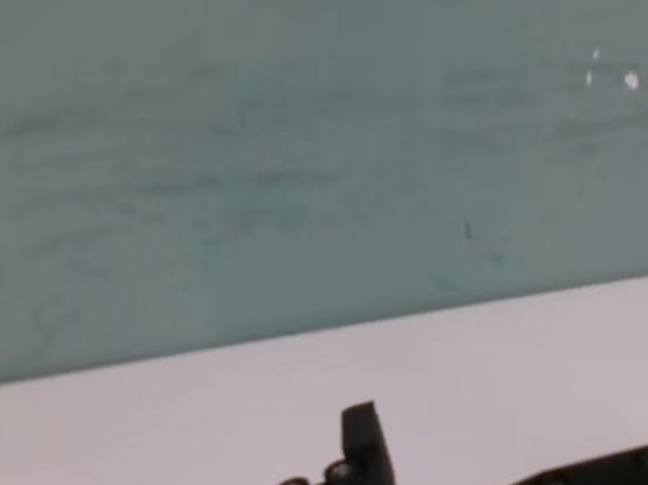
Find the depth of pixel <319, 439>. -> The estimated depth of pixel <319, 439> from the camera is 38.8 centimeters.
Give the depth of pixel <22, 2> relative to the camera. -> The range from the camera to pixel <22, 2> is 44.3 centimeters.
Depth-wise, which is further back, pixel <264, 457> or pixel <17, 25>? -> Looking at pixel <264, 457> and pixel <17, 25>, the one further back is pixel <17, 25>.
